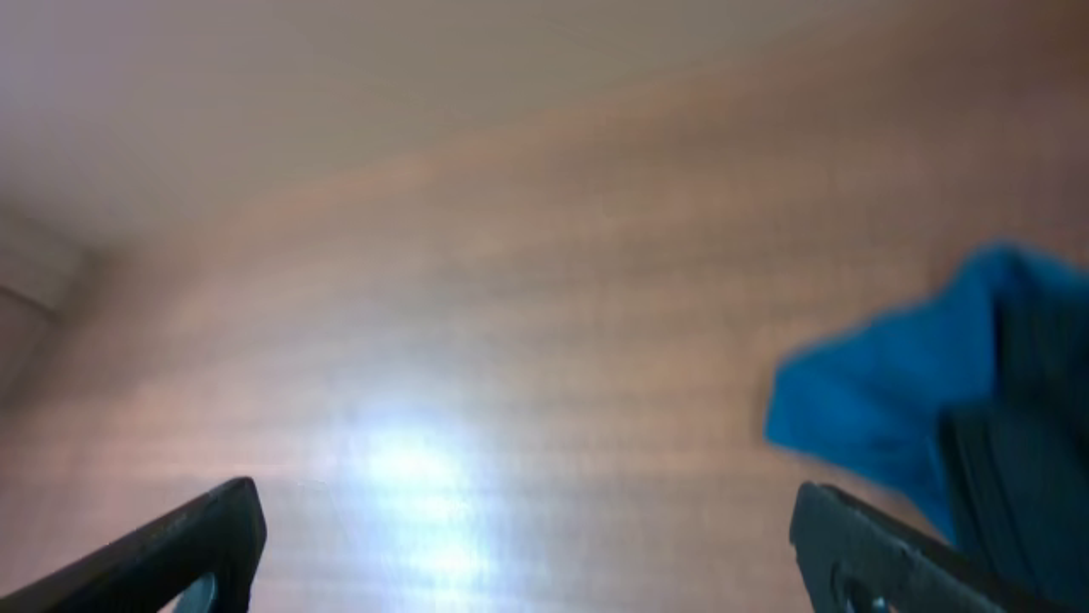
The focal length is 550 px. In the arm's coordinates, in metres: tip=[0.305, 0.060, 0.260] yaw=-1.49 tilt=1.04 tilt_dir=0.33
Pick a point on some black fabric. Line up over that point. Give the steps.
Black fabric: pixel (1014, 435)
Going straight down, the gripper lands at: (726, 610)
Gap right in the image ~ 0.153 m
Gap up in the image ~ 0.071 m
Image right, in the arm's axes = (cos(yaw), sin(yaw)) = (cos(-1.49), sin(-1.49)) = (0.081, -0.997)
Image up, in the arm's axes = (-sin(yaw), cos(yaw)) = (0.997, 0.081)
Move = gap right * image right + gap up * image up = 0.153 * (0.081, -0.997) + 0.071 * (0.997, 0.081) = (0.083, -0.147) m
New position = tip + move = (0.305, 0.060) + (0.083, -0.147) = (0.388, -0.087) m
Distance to move = sqrt(0.083**2 + (-0.147)**2) = 0.169 m
Lined up to begin with (within 0.02 m)? 0.169 >= 0.02, so no
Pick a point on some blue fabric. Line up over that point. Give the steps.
Blue fabric: pixel (863, 392)
Going straight down, the gripper lands at: (726, 610)
Gap right in the image ~ 0.098 m
Gap up in the image ~ 0.109 m
Image right, in the arm's axes = (cos(yaw), sin(yaw)) = (cos(-1.49), sin(-1.49)) = (0.081, -0.997)
Image up, in the arm's axes = (-sin(yaw), cos(yaw)) = (0.997, 0.081)
Move = gap right * image right + gap up * image up = 0.098 * (0.081, -0.997) + 0.109 * (0.997, 0.081) = (0.117, -0.089) m
New position = tip + move = (0.305, 0.060) + (0.117, -0.089) = (0.422, -0.029) m
Distance to move = sqrt(0.117**2 + (-0.089)**2) = 0.147 m
Lined up to begin with (within 0.02 m)? 0.147 >= 0.02, so no
